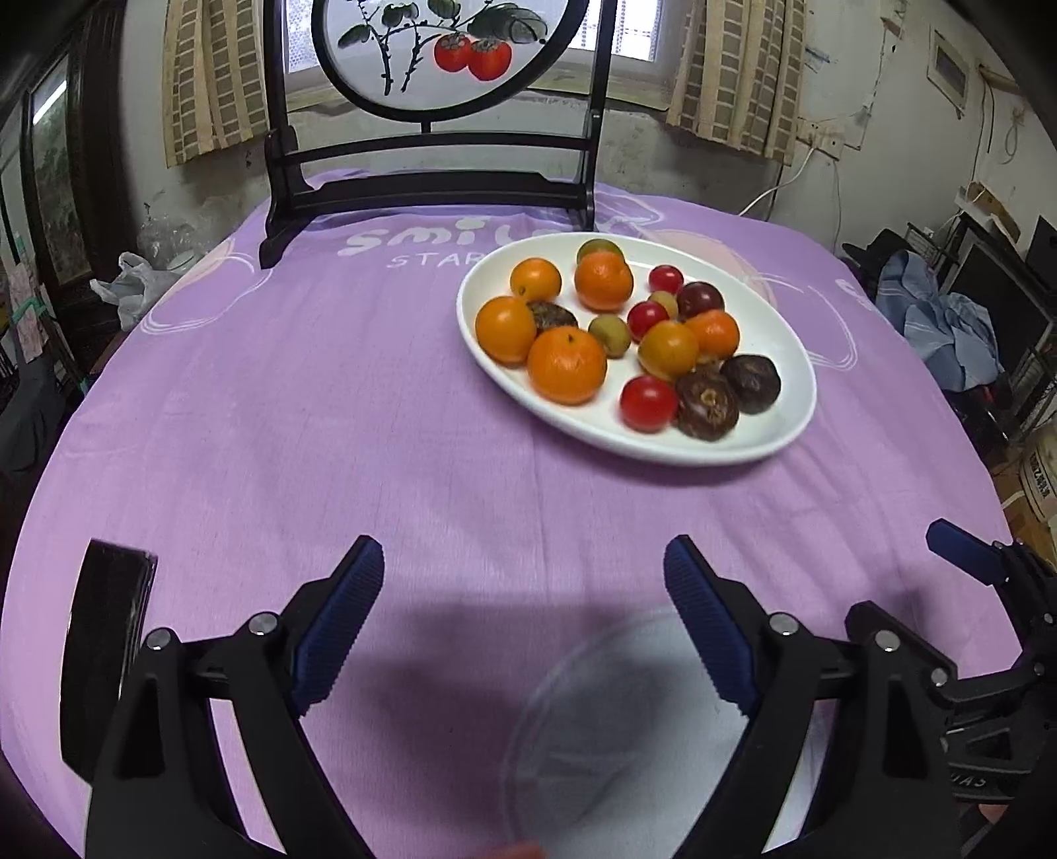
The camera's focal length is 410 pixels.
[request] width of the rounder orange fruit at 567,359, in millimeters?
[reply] Around 43 mm
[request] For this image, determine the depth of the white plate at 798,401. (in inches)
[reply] Around 8.6 in
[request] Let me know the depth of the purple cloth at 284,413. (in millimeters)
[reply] Around 215 mm
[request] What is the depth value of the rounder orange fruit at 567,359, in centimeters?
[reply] Around 20.9 cm
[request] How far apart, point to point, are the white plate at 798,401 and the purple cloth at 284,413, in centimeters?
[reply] Around 32.3 cm
